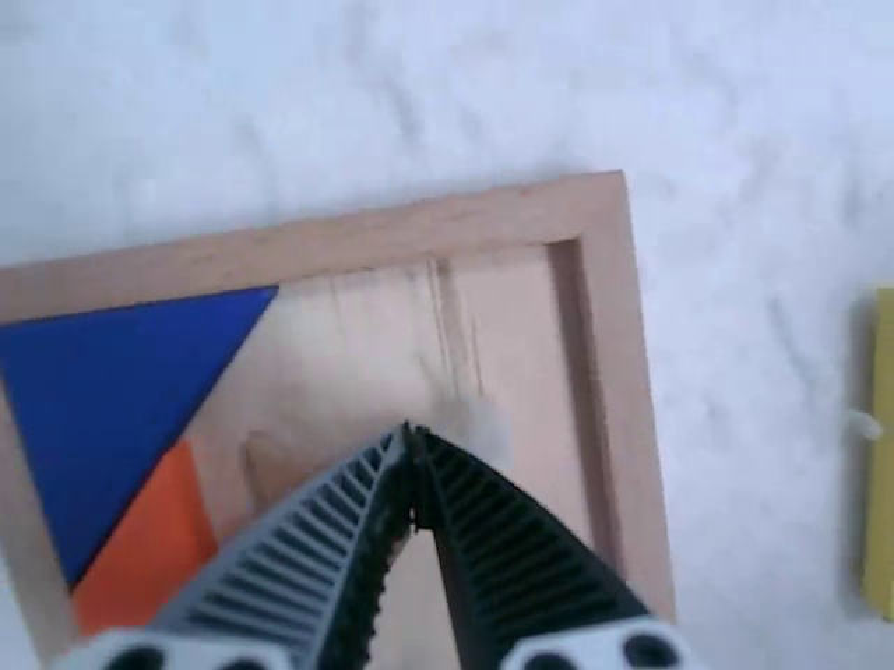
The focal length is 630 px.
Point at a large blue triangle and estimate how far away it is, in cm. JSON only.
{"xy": [106, 387], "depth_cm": 11.0}
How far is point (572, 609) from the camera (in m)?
0.085
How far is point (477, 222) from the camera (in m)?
0.112
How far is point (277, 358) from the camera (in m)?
0.115
